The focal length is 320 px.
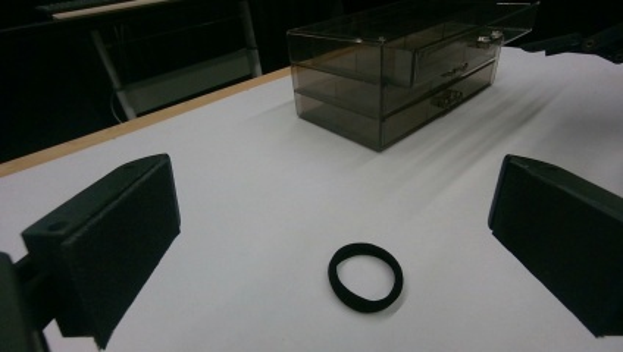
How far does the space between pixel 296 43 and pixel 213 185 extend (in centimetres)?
17.4

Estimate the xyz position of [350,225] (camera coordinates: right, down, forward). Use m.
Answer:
(0.029, 0.037, 0.240)

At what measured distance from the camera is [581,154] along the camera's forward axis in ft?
0.932

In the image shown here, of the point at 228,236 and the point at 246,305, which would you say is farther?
the point at 228,236

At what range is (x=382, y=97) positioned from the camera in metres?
0.286

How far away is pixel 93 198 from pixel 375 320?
0.517ft

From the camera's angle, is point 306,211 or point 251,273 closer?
point 251,273

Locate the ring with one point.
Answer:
(365, 276)

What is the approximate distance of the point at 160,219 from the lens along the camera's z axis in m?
0.079

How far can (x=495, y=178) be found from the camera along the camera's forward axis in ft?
0.885

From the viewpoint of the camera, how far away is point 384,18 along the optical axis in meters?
0.416

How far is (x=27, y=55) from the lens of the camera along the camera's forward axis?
4.339ft

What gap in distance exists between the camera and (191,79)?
1.705m

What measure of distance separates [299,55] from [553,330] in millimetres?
312

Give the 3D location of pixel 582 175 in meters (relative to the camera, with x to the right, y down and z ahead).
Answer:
(0.224, -0.001, 0.262)

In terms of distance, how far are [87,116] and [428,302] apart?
1.805 metres

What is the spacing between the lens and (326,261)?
21.4cm
